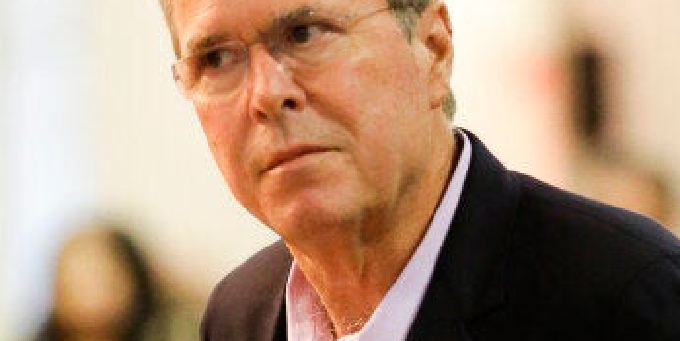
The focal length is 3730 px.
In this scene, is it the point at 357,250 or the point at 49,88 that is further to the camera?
the point at 49,88

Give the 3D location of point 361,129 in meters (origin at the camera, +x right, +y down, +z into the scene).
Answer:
(0.02, -0.04, 3.32)

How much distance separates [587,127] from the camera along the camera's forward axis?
16563 millimetres

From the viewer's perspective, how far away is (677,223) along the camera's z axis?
1124 cm

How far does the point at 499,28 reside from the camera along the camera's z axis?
1660 centimetres

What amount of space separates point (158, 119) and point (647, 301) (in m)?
12.3

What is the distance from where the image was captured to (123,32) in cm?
1517

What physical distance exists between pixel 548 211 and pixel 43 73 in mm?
11899

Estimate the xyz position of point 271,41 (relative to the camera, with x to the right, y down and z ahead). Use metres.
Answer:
(-0.06, -0.11, 3.31)

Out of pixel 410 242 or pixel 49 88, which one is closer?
pixel 410 242

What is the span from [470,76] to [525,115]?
30cm

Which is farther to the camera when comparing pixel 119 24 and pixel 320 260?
pixel 119 24

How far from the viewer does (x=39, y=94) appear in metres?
15.2

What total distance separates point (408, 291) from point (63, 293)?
7.18m

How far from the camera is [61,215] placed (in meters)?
15.3

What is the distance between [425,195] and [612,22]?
43.1ft

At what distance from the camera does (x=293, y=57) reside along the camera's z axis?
3327mm

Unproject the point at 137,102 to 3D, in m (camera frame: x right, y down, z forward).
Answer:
(-0.83, -0.28, 15.28)

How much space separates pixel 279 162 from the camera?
131 inches

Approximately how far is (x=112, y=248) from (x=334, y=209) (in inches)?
297

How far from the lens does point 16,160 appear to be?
49.7ft
